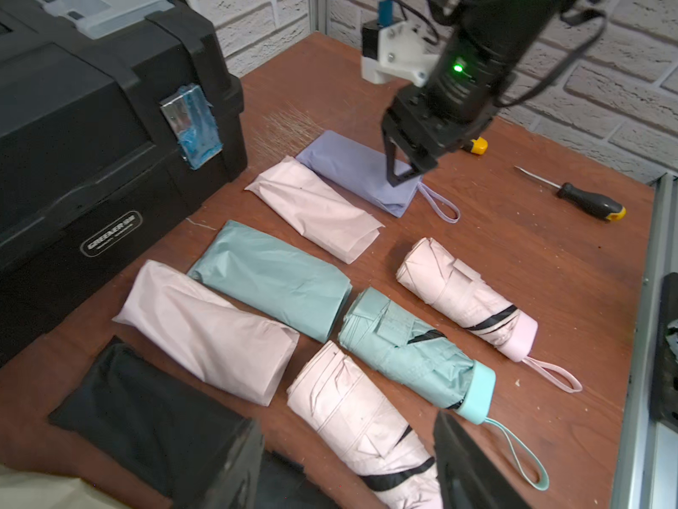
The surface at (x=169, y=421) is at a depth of 0.244 m.
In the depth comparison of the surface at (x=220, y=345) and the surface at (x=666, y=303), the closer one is the surface at (x=220, y=345).
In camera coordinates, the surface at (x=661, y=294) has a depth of 0.357 m.
